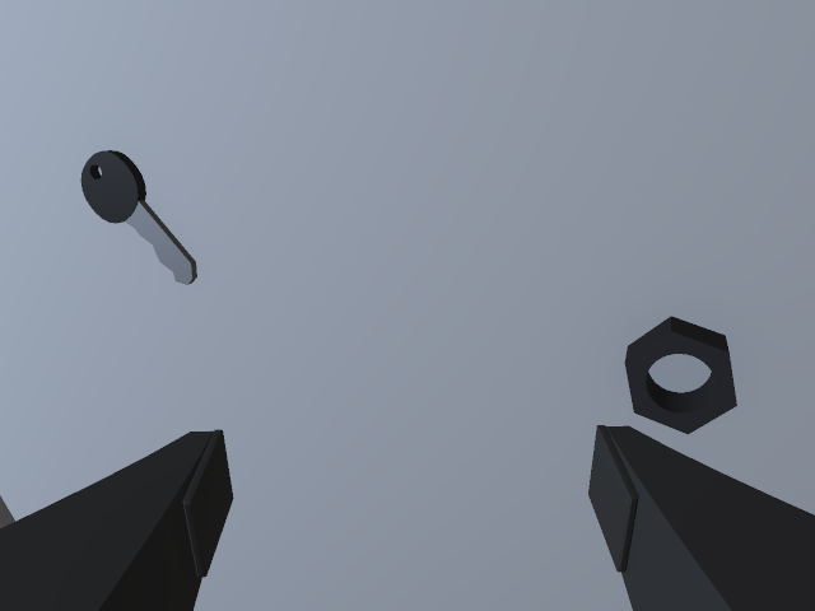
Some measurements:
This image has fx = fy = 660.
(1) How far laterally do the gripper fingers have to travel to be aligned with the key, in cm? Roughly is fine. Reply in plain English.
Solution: 7 centimetres to the left, roughly.
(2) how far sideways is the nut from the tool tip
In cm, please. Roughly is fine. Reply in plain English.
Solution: Maybe 6 centimetres to the right.
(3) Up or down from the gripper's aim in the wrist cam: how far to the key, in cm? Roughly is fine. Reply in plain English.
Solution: Target offset 1 centimetre up.
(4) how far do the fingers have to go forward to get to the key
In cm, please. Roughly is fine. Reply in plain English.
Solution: 9 centimetres forward.
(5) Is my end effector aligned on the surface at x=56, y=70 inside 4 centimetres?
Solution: No
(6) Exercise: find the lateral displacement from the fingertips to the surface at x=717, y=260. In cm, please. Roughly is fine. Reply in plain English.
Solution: About 6 centimetres to the right.
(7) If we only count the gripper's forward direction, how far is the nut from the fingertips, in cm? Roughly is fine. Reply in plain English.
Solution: Close to 4 centimetres.
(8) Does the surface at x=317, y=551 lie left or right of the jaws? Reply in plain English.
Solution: Hmm, left.
